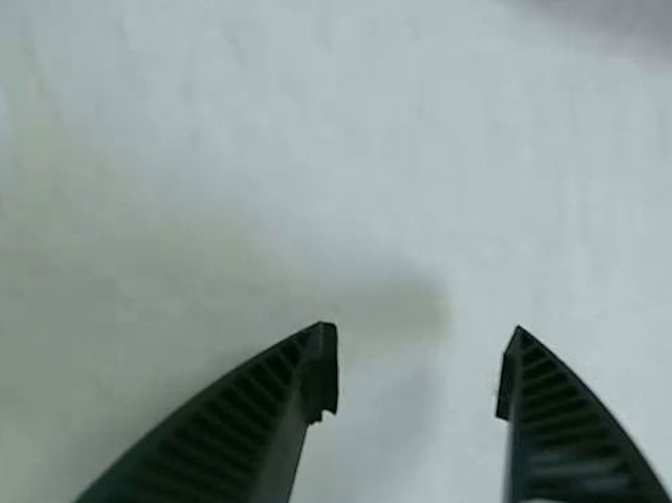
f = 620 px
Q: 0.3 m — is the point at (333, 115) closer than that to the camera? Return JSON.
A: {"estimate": true}
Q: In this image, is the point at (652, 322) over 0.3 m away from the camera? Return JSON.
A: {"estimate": false}
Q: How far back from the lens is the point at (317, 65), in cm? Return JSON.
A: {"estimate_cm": 14.3}
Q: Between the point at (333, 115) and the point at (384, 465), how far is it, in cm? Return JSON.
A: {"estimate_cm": 8.1}
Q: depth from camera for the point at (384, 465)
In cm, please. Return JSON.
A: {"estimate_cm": 14.1}
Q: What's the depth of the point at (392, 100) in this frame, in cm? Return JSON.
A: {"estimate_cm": 14.5}
